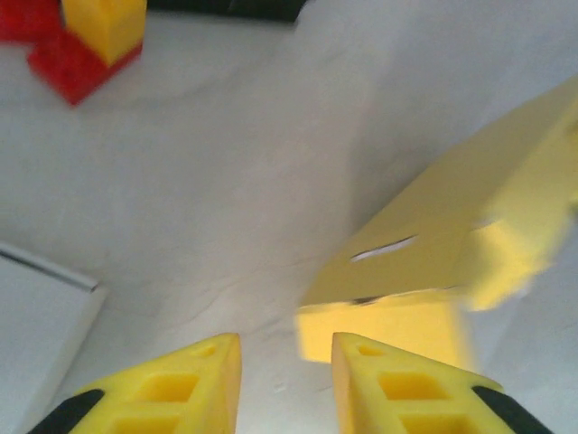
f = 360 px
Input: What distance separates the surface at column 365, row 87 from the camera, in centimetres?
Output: 34.2 cm
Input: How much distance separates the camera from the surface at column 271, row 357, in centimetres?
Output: 25.9 cm
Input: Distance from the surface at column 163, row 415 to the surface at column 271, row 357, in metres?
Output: 0.213 m
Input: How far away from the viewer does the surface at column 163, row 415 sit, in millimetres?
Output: 57 mm
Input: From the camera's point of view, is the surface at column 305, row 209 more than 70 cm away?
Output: No
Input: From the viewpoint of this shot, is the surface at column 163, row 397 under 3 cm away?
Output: No
